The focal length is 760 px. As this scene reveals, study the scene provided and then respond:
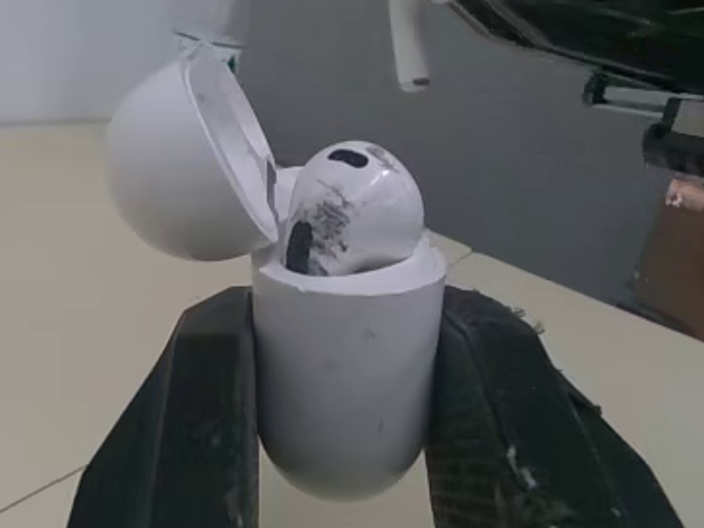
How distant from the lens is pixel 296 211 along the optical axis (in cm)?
7.8

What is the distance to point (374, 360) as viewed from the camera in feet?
0.250

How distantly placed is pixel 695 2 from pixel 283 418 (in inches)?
3.39

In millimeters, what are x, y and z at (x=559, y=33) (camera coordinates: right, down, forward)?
(31, -35, 119)

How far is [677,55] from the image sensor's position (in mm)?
121

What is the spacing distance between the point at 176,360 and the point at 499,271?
687mm

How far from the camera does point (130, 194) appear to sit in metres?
0.076

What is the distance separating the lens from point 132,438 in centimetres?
6.6

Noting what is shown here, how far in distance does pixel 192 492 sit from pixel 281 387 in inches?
0.80

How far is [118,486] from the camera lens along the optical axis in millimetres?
62

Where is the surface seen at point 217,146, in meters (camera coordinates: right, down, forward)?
(-0.013, -0.011, 0.073)

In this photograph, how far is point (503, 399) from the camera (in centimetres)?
7.0

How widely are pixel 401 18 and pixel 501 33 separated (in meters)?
0.016

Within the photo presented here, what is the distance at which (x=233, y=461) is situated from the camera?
6.3 cm

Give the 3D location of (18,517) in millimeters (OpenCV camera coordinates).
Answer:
(-114, 87, 251)

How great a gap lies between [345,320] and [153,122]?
0.027 m

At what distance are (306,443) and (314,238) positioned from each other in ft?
0.072

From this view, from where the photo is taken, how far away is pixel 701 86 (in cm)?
12.8
